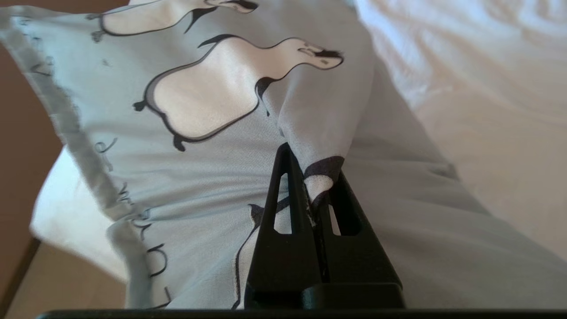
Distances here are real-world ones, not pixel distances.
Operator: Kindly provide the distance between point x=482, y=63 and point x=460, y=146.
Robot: 15.6 centimeters
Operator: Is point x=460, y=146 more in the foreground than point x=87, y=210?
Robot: yes
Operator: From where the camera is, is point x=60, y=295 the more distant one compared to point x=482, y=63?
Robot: yes
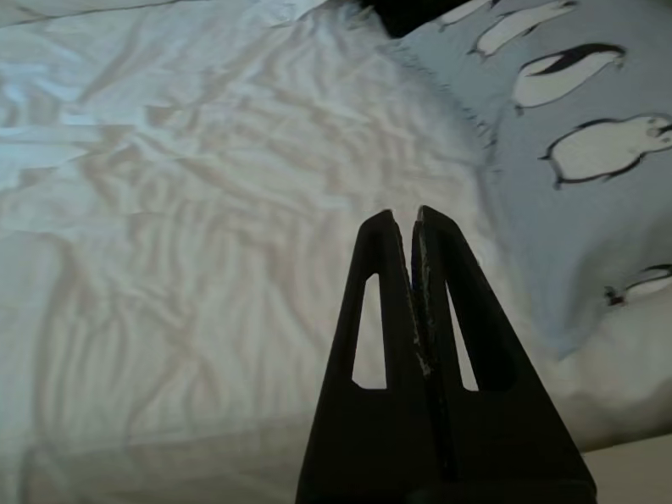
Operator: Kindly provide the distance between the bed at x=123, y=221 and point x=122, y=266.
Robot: 8.6 centimeters
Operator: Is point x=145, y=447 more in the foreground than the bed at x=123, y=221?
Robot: yes
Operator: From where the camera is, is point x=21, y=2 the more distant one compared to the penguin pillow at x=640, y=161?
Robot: yes
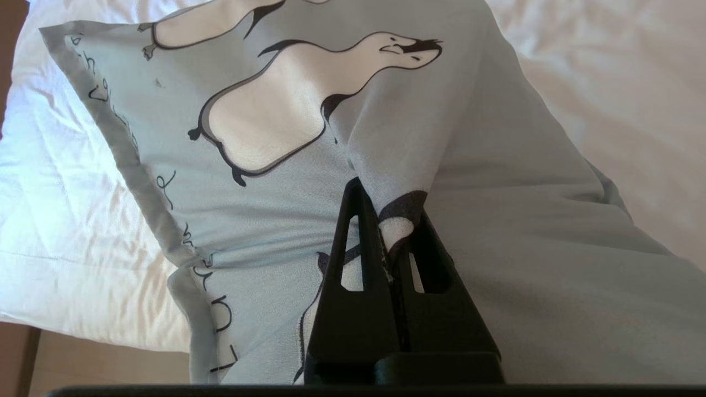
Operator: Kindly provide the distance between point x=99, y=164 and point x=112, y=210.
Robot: 12.2 centimeters
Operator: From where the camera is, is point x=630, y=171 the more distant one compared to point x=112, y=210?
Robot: no
